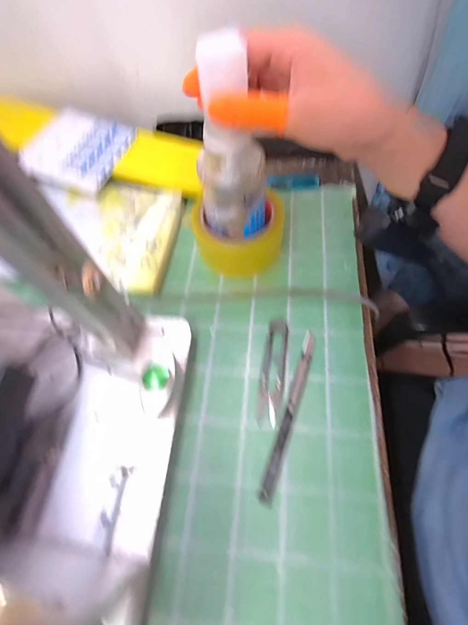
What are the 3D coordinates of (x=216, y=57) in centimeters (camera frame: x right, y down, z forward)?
(-1.2, -17.2, 22.2)

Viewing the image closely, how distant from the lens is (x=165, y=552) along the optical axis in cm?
26.1

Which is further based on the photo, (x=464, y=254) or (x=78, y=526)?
(x=464, y=254)

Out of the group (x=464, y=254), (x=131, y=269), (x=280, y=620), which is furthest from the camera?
(x=131, y=269)

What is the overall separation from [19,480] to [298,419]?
23.5cm

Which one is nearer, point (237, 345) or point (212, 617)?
point (212, 617)

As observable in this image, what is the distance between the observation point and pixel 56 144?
0.429 m

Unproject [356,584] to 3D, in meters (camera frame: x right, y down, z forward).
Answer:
(0.090, 0.200, 0.241)

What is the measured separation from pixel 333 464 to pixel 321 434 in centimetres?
2.5

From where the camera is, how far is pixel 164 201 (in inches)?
16.17

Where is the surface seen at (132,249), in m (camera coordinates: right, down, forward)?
(-0.117, -0.072, 0.377)

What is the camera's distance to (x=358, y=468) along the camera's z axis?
27.6cm

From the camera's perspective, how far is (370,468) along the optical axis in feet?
0.903

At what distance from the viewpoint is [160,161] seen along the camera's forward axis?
422 millimetres

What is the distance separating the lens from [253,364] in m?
0.324

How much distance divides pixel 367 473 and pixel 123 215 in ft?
1.233

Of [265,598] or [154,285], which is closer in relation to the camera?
[265,598]

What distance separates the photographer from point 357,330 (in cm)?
32.7

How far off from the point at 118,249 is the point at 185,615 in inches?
13.35

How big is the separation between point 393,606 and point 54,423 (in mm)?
299

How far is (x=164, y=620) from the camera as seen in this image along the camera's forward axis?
239 millimetres

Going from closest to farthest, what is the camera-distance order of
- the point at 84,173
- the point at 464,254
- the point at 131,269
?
the point at 464,254 → the point at 131,269 → the point at 84,173

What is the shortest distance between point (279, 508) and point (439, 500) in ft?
0.524
